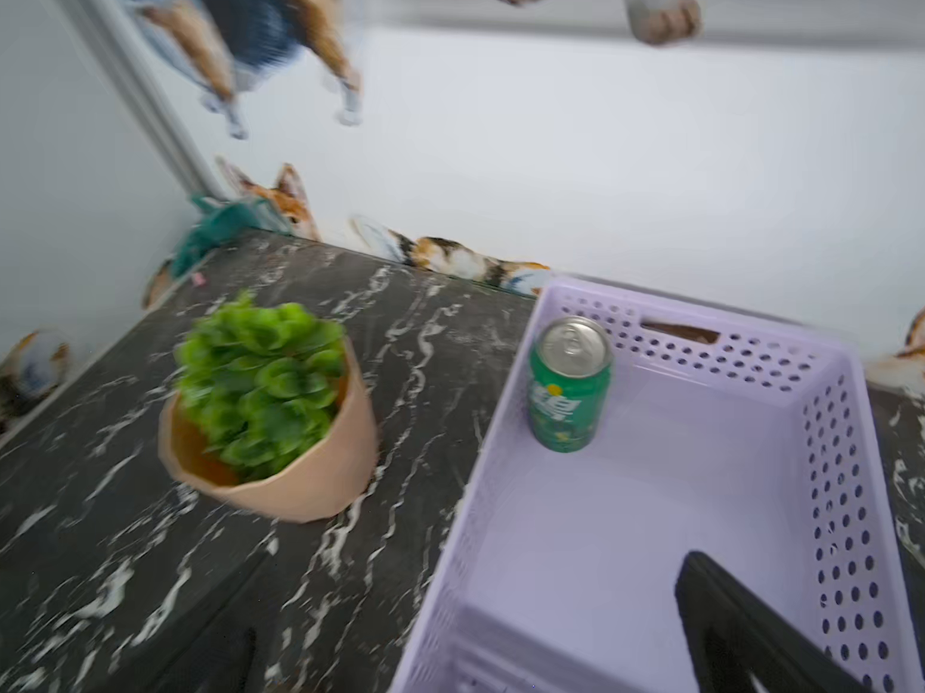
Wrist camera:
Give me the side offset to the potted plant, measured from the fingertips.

To be in line with the potted plant, the fingertips should slide 145 millimeters left.

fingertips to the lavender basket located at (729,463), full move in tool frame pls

The TCP reaches the lavender basket located at (729,463) after a tool-frame translation of 220 millimeters right, 160 millimeters down and 213 millimeters forward.

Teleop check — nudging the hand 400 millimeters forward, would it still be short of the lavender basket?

No.

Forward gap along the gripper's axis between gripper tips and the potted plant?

Projected onto the approach axis, the distance from the fingertips to the potted plant comes to 155 millimeters.

